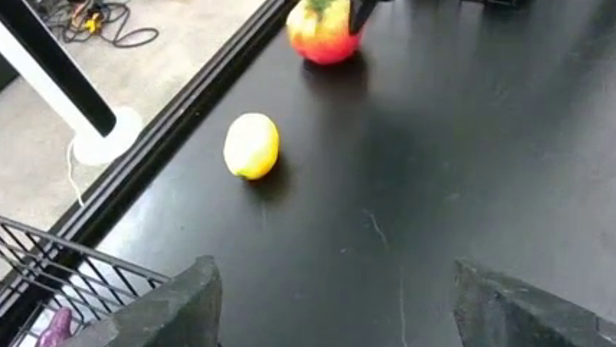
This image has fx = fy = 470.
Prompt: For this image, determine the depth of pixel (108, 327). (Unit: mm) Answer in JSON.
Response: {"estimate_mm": 68}

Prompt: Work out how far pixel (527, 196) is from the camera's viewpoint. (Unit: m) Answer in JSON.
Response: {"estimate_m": 0.366}

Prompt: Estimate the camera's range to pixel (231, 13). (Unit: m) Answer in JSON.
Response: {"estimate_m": 2.302}

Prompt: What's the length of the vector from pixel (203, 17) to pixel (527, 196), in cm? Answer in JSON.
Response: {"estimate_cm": 224.7}

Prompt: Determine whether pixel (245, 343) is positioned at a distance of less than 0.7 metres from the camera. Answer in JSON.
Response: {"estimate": true}

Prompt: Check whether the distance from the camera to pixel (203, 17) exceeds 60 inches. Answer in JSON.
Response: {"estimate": true}

